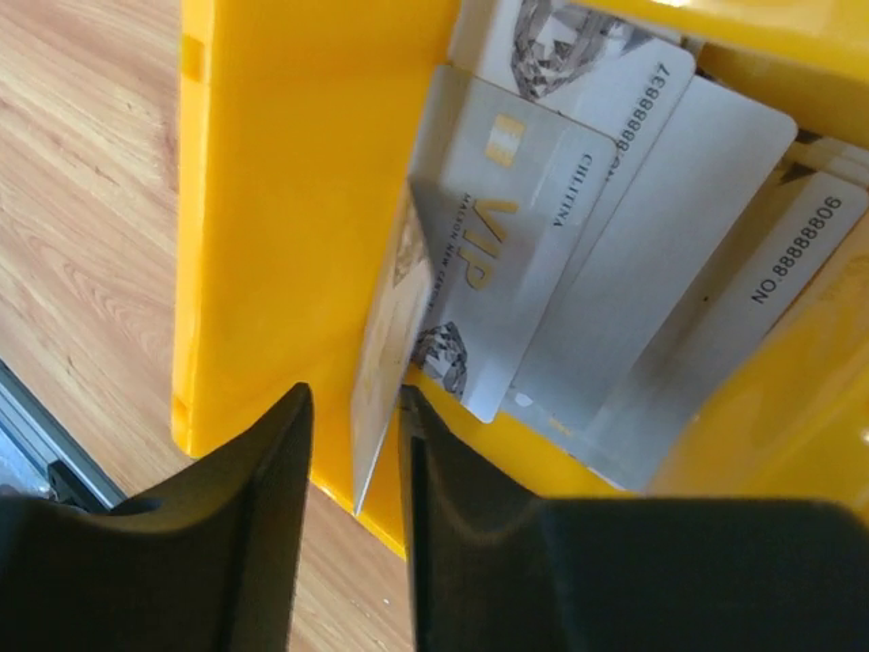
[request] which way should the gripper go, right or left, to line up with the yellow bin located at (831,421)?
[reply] Right.
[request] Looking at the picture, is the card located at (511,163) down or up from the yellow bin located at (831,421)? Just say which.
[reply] Up.
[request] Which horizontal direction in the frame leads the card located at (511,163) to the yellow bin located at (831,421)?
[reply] Right.
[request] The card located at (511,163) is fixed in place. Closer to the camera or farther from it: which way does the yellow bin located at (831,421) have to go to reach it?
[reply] Farther.
